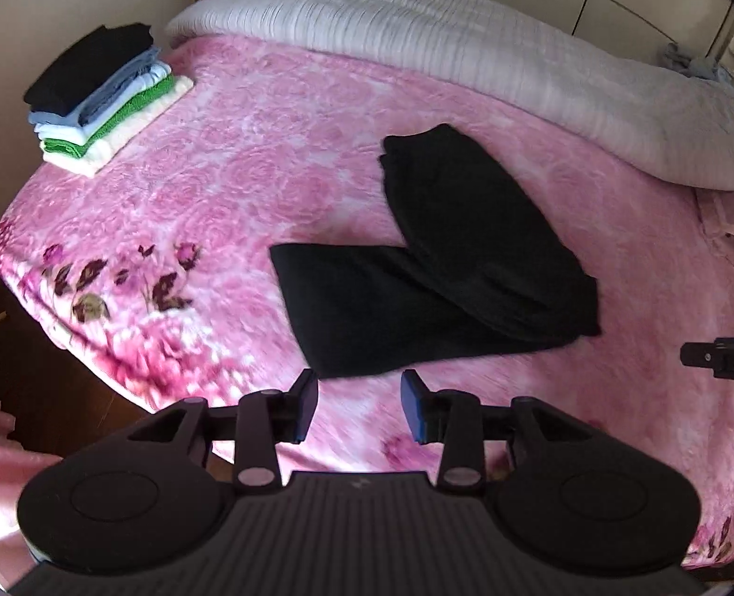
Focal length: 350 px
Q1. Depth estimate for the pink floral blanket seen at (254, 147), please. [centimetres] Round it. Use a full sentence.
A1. The range from the camera to the pink floral blanket seen at (254, 147) is 55 centimeters.

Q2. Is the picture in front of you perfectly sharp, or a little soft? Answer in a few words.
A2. A little soft.

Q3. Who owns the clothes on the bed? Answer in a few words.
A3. I can't tell from the photo.

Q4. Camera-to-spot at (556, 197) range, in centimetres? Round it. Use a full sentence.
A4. The distance from the camera to the spot at (556, 197) comes out to 57 centimeters.

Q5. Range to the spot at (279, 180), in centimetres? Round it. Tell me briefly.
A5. The spot at (279, 180) sits 52 centimeters from the camera.

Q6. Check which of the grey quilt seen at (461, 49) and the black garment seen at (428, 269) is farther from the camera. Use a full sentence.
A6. Measured from the camera, the farther of the grey quilt seen at (461, 49) and the black garment seen at (428, 269) is the grey quilt.

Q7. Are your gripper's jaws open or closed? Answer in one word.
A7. Open

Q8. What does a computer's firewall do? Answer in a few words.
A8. Blocks unwanted network traffic.

